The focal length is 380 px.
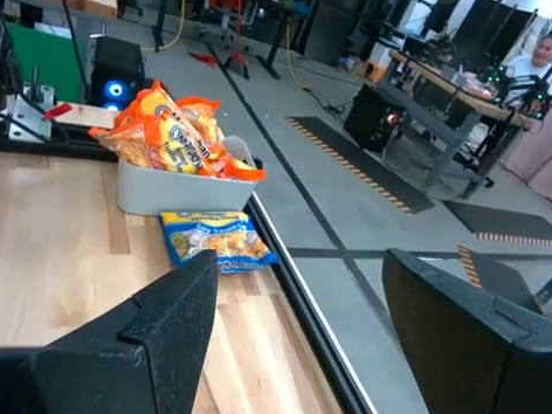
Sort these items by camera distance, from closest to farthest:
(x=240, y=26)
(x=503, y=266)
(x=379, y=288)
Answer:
1. (x=379, y=288)
2. (x=503, y=266)
3. (x=240, y=26)

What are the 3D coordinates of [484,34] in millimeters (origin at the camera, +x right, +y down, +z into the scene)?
(1954, -1614, 3544)

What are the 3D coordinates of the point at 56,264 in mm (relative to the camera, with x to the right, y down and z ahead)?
(-237, 63, 408)

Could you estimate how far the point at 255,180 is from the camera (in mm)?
537

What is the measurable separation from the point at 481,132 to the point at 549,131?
1551mm

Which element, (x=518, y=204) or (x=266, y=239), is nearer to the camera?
(x=266, y=239)

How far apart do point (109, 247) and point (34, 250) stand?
77 millimetres

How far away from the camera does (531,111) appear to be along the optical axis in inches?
121.61

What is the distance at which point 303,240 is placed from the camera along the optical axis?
2.041 metres

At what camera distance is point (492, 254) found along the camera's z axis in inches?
105.93

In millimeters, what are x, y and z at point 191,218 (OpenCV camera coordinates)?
(-113, 15, 509)

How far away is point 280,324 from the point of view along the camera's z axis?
45.6 centimetres

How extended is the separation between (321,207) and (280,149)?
26.99 inches

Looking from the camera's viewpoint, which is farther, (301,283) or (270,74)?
(270,74)

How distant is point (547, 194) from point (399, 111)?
7.365 feet

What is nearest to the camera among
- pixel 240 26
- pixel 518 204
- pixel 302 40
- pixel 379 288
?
pixel 379 288

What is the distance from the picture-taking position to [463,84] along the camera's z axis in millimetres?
2967

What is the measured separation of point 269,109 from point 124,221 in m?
3.092

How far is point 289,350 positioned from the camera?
431 millimetres

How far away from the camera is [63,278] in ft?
1.306

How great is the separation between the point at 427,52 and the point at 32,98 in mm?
3699

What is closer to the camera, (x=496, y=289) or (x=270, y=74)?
(x=496, y=289)

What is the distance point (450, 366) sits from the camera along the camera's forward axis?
75mm
